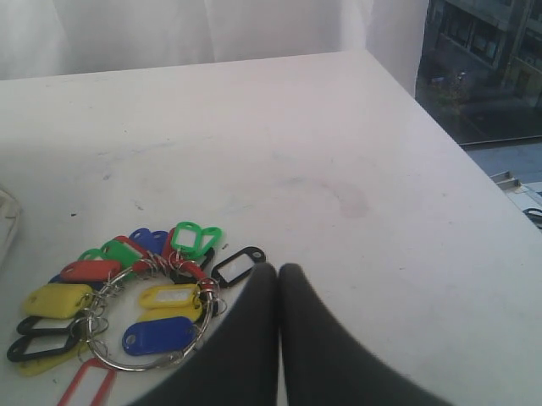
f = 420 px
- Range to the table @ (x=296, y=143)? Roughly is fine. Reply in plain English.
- It's 19 inches away.
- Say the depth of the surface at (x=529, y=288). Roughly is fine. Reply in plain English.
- About 12 inches from the camera.
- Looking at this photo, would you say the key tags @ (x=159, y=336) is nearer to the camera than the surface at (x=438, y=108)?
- yes
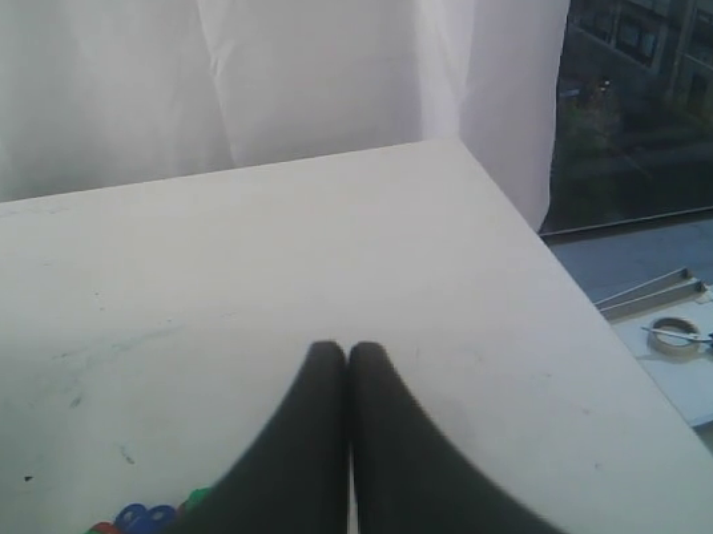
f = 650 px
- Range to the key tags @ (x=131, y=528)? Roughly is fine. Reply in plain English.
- It's 15 inches away.
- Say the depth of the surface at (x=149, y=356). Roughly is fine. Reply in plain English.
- About 19 inches from the camera.
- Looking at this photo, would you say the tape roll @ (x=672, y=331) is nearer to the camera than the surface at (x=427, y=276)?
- no
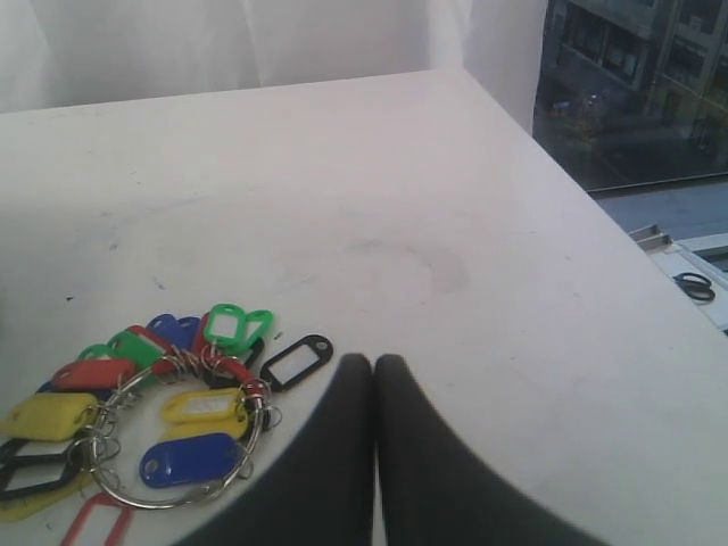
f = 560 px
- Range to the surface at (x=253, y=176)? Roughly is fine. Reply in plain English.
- It's 21 inches away.
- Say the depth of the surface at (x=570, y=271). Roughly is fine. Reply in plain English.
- About 15 inches from the camera.
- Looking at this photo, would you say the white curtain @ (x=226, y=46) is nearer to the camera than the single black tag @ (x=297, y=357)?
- no
